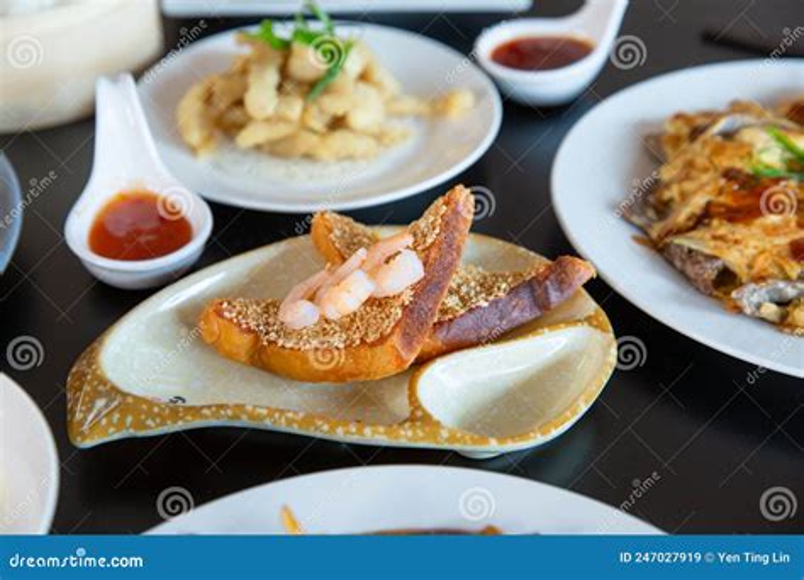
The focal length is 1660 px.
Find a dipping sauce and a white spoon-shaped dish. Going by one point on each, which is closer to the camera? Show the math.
Dipping sauce: at (541, 53), depth: about 95.5 cm
White spoon-shaped dish: at (368, 411), depth: about 72.8 cm
Compare the depths: 72.8 < 95.5
Closer to the camera: white spoon-shaped dish
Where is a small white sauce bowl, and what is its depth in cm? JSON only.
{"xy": [128, 175], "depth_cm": 84.3}
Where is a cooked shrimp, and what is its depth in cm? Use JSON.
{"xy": [301, 297], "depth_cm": 73.7}
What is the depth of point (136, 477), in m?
0.70
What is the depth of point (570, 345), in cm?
73.2
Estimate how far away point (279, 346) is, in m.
0.72
